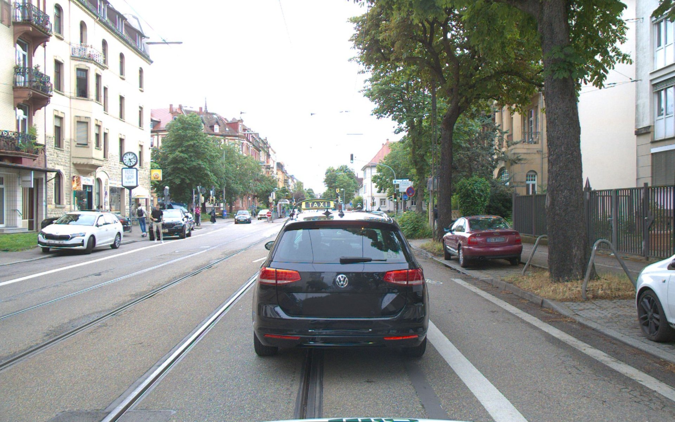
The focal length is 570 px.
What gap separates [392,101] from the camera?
98.4ft

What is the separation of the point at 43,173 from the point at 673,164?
111 feet

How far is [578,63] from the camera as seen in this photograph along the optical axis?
10.6 meters

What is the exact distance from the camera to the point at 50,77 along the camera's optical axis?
35670 millimetres

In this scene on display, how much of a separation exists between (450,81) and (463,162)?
661 inches

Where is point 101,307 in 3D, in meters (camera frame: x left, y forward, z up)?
(3.85, 9.02, -1.51)

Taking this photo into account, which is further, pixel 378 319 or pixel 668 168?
pixel 668 168

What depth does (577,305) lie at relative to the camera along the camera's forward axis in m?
9.23

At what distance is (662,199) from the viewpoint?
594 inches

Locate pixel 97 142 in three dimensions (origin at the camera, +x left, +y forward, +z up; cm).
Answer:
(1762, 4077, 447)

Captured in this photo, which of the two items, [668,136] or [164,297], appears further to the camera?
[668,136]

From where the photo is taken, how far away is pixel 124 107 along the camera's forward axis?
4883 centimetres

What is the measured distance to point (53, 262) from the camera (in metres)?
18.1

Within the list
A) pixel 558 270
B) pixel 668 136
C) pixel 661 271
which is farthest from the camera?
pixel 668 136

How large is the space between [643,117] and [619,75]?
942 cm

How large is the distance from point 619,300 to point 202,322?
22.0 ft

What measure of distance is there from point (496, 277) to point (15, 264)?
14.3 metres

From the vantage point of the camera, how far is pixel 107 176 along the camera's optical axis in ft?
147

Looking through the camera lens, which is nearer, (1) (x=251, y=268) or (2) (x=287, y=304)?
(2) (x=287, y=304)

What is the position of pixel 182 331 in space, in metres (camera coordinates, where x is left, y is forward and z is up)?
(2.01, 7.12, -1.48)

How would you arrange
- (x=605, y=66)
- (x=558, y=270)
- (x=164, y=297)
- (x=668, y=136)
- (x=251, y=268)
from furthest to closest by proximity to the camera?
(x=668, y=136)
(x=251, y=268)
(x=605, y=66)
(x=558, y=270)
(x=164, y=297)

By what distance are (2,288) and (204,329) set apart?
672cm

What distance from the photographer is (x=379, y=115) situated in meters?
34.9
